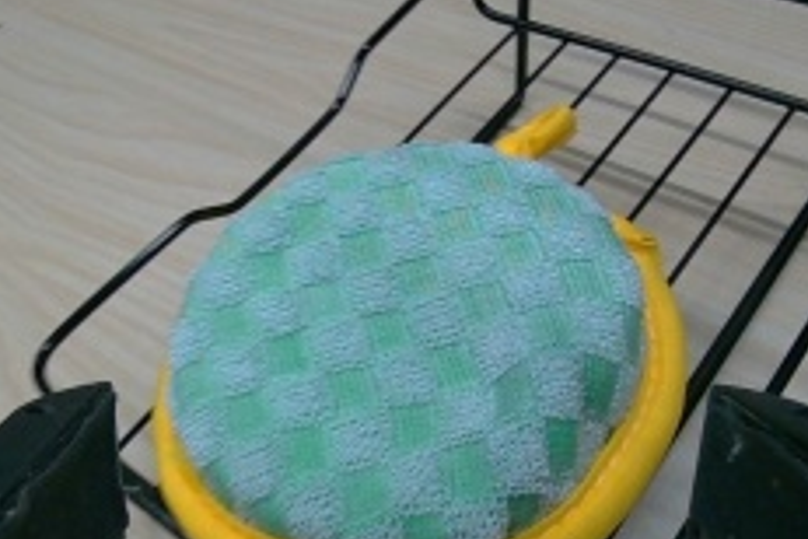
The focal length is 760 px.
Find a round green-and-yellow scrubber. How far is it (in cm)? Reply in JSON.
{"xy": [417, 404], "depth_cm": 14.9}
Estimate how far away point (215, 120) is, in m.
0.311
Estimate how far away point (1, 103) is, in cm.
34.7
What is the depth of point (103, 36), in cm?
35.9
